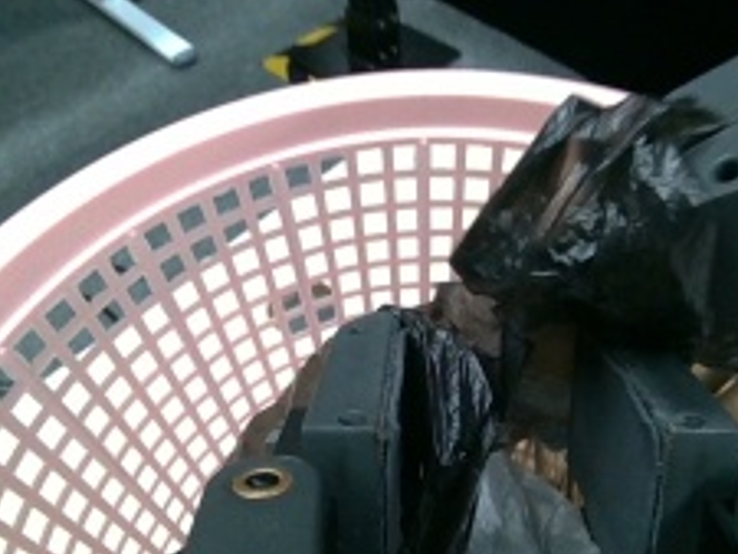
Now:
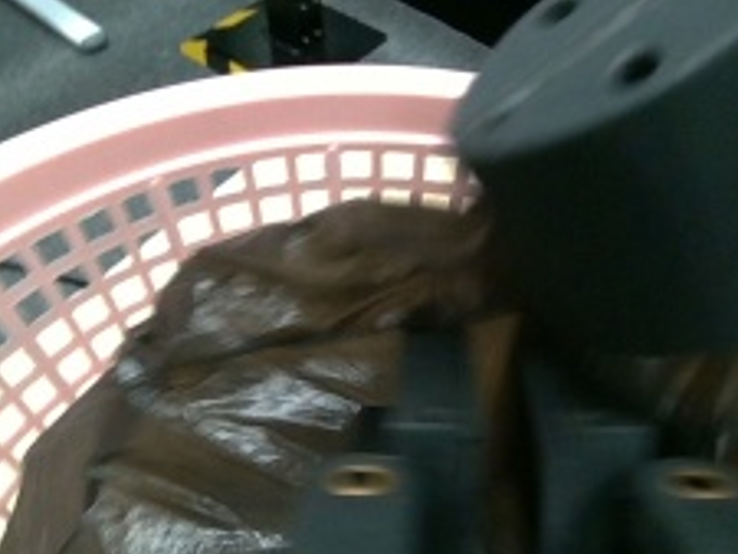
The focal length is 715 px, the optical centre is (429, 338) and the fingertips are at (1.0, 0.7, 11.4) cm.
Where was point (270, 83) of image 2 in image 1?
[371, 85]
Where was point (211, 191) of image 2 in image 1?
[320, 176]
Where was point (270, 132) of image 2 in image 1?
[370, 128]
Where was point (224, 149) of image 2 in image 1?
[331, 140]
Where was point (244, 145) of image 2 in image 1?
[347, 138]
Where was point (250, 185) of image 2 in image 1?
[353, 172]
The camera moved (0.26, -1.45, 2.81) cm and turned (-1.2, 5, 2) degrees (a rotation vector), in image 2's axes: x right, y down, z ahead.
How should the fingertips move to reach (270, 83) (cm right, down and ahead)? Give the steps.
Match in image 1: (371, 85)
Lens distortion: small
With the camera's turn undone = (371, 85) rotated by (1.2, -5, -2) degrees = (298, 68)
Disparity in x = 298 - 270 = 28 px
Pixels from centre = 298 - 429 = -131 px
Depth = (focal length · move right - pixels from centre · move ahead) / disparity = (715 · 0.26 - (-131) · 2.81) / 28 = (185.9 - (-368.11)) / 28 = 554.01 / 28 = 19.8 cm
Right of the camera = (x - centre x) · depth / focal length = (270 - 429) · 19.8 / 715 = -4.4 cm
Down from the camera = (y - centre y) · depth / focal length = (83 - 338) · 19.8 / 715 = -7.1 cm
From the fingertips = (right, down, depth) - fingertips = (-4.4, -7.1, 19.8) - (1.0, 0.7, 11.4) = (-5.4, -7.8, 8.4) cm
Between the fingers? no
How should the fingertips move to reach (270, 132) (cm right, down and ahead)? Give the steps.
Match in image 1: (370, 128)
Lens distortion: small
With the camera's turn undone = (370, 128) rotated by (1.2, -5, -2) degrees = (298, 112)
Disparity in x = 298 - 270 = 28 px
Pixels from centre = 298 - 429 = -131 px
Depth = (focal length · move right - pixels from centre · move ahead) / disparity = (715 · 0.26 - (-131) · 2.81) / 28 = (185.9 - (-368.11)) / 28 = 554.01 / 28 = 19.8 cm
Right of the camera = (x - centre x) · depth / focal length = (270 - 429) · 19.8 / 715 = -4.4 cm
Down from the camera = (y - centre y) · depth / focal length = (132 - 338) · 19.8 / 715 = -5.7 cm
From the fingertips = (right, down, depth) - fingertips = (-4.4, -5.7, 19.8) - (1.0, 0.7, 11.4) = (-5.4, -6.4, 8.4) cm
Between the fingers? no
